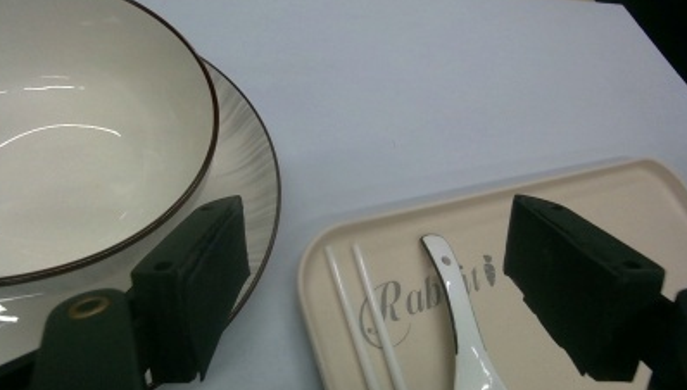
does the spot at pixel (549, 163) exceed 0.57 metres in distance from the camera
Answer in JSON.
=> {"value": false}
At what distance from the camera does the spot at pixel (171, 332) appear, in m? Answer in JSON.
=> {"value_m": 0.068}
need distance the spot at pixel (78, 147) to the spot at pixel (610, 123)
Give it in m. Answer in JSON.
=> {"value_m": 0.442}
